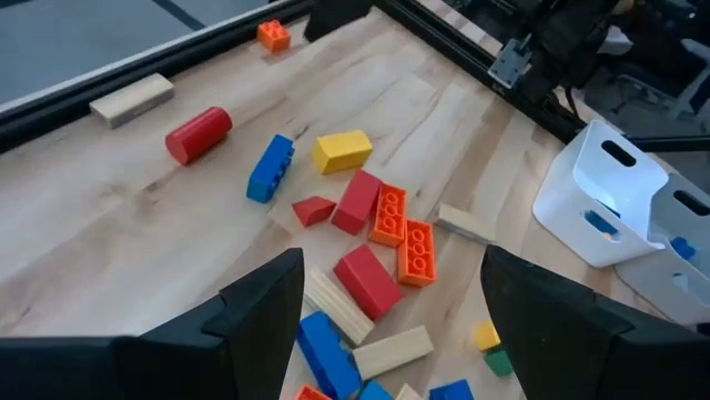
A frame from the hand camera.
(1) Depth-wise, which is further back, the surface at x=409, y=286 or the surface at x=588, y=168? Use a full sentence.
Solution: Of the two, the surface at x=409, y=286 and the surface at x=588, y=168, the farther is the surface at x=588, y=168.
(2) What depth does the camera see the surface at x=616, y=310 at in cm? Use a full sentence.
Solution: The distance from the camera to the surface at x=616, y=310 is 6.6cm.
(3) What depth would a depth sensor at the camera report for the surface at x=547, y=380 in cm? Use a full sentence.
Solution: Relative to the camera, the surface at x=547, y=380 sits at a depth of 7.5cm.
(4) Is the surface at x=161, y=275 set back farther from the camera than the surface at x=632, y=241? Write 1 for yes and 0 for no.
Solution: 0
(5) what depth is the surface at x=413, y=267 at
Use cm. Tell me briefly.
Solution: The surface at x=413, y=267 is at a depth of 35.5cm.
